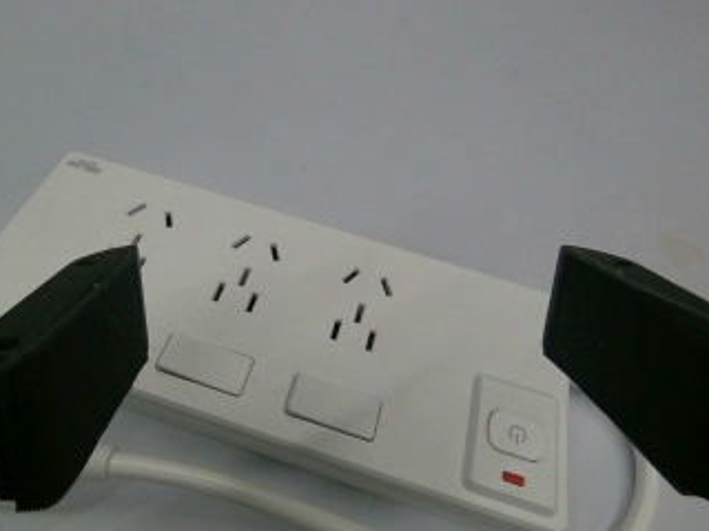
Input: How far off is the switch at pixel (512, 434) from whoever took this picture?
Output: 15.2 centimeters
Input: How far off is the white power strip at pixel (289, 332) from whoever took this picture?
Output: 16.7 centimeters
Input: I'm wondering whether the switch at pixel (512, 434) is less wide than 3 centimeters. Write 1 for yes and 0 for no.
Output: 1
